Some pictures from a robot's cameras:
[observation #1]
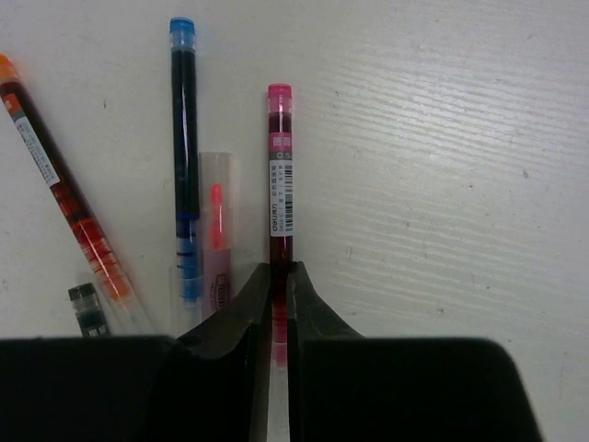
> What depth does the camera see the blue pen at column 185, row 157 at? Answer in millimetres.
144 millimeters
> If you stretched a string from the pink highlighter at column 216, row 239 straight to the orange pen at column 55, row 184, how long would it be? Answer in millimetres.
70 millimeters
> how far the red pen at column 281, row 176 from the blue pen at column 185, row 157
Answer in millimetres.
39 millimeters
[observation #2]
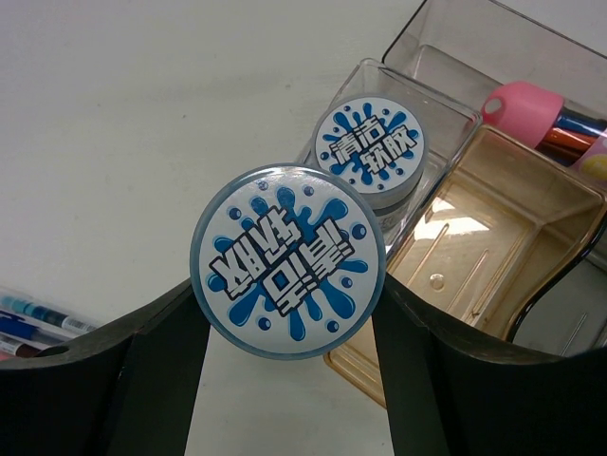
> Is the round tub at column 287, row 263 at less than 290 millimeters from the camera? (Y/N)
Y
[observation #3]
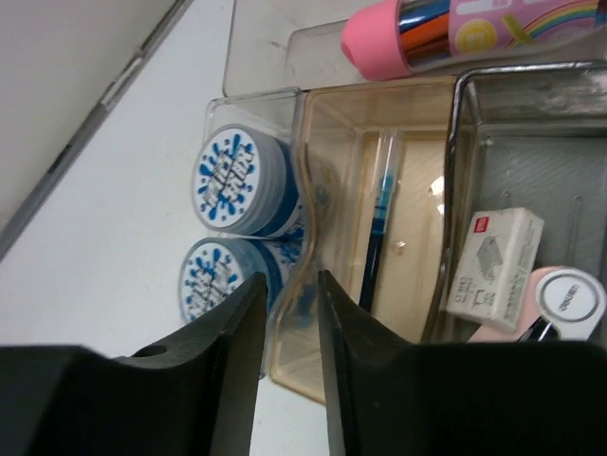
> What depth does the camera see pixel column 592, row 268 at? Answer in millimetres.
182 millimeters
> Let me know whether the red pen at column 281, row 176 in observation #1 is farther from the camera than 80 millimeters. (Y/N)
Y
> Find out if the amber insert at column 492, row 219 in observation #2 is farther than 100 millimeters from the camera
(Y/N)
Y
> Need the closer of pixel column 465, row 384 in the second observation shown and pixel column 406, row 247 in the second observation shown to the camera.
pixel column 465, row 384 in the second observation shown
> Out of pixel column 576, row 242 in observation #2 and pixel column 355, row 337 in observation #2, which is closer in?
pixel column 576, row 242 in observation #2
